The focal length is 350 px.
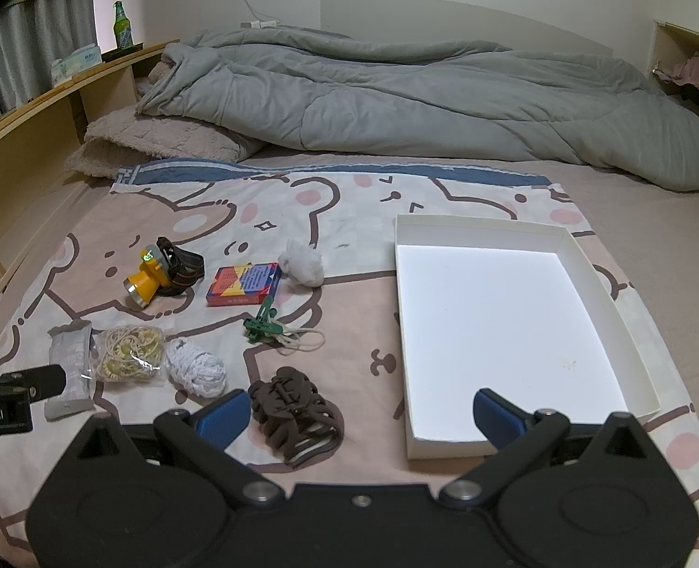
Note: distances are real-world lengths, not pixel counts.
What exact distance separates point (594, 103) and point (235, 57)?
1.03 m

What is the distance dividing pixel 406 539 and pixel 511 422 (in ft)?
0.20

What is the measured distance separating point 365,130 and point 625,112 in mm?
827

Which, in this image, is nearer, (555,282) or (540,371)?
(540,371)

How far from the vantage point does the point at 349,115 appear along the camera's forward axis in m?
0.74

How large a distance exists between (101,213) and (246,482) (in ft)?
2.40

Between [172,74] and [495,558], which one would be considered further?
[172,74]

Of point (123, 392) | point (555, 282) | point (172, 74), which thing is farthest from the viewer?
point (172, 74)

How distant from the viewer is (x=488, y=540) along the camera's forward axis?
0.130ft

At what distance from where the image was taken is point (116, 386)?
1.087 ft

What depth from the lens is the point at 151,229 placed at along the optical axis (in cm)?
56.3

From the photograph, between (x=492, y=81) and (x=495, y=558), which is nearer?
(x=495, y=558)

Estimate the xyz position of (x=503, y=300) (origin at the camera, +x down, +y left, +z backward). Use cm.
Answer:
(2.0, -19.7, -41.5)

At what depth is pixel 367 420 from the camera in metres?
0.31

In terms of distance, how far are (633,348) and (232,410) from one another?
16.05 inches

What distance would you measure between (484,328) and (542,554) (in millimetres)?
373

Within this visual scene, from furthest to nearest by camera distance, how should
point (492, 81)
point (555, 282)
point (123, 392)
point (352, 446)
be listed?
point (492, 81)
point (555, 282)
point (123, 392)
point (352, 446)

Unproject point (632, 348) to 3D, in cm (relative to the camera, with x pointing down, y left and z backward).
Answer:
(6.8, -32.3, -29.3)

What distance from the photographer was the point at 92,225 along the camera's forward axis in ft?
1.77

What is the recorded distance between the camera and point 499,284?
0.44 meters

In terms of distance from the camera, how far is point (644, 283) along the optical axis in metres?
0.44

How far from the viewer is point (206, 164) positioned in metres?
0.68

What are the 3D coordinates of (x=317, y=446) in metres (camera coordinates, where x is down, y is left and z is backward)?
(0.142, 0.029, -0.280)
